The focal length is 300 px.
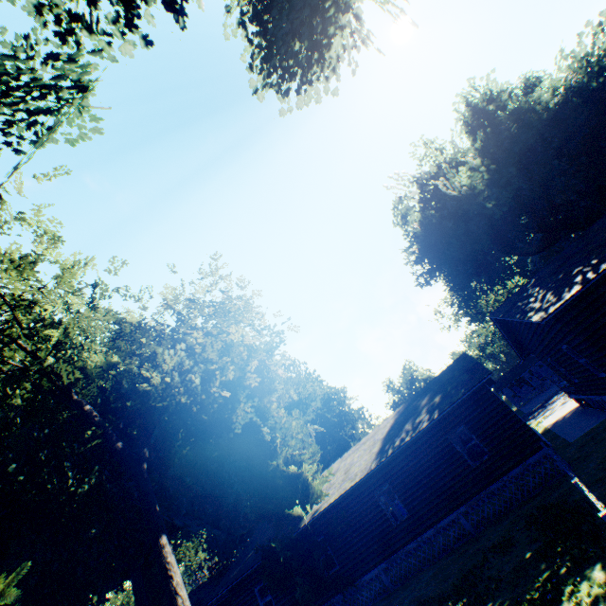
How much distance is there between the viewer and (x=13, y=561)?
13.0m

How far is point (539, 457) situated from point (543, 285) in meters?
7.45

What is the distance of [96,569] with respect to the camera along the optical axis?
51.8ft

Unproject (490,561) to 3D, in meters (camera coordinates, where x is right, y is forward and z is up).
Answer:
(6.24, 10.12, -8.65)

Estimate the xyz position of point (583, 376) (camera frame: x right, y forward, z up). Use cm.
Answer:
(1285, 1387, -336)

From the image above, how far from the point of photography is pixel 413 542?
1460 cm

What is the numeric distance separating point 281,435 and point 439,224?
2639 centimetres

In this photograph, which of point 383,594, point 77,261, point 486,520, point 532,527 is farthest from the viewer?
point 383,594

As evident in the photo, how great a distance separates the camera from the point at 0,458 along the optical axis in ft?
52.9

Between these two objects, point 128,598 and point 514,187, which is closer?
point 514,187

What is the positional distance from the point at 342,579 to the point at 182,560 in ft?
136

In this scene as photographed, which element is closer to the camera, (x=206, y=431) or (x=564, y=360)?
(x=564, y=360)

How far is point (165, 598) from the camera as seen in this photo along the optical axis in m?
17.4

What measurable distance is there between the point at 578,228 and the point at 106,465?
1478 inches

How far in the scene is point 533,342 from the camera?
16.1m

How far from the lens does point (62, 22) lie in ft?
31.7

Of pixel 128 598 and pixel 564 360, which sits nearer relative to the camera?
pixel 564 360

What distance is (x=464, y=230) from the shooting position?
2831cm

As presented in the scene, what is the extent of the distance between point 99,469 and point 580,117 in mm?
36251

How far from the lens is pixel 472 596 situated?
9.06 metres

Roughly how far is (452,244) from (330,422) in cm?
2223

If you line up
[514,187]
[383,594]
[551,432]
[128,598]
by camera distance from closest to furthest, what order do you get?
1. [383,594]
2. [514,187]
3. [551,432]
4. [128,598]

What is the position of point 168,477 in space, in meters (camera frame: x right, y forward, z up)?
(-7.37, 16.55, -9.54)
